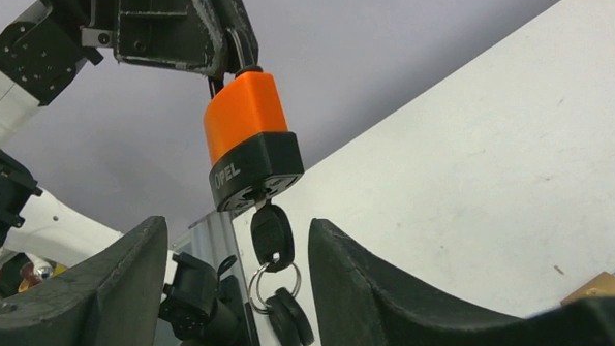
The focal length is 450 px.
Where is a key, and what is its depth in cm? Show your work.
Location: (272, 228)
Opposite edges: (265, 203), (279, 270)
Size in the image = √((279 - 265)² + (270 - 203)²) = 68 px
Actual size ≈ 2.4 cm
Distance = focal length · actual size / size in the image = 450 · 2.4 / 68 = 15.9 cm
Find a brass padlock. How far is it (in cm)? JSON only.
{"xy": [606, 281], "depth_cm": 40.8}
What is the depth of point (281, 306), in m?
0.59
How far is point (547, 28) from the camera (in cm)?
70.0
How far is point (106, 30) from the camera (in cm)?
23.5
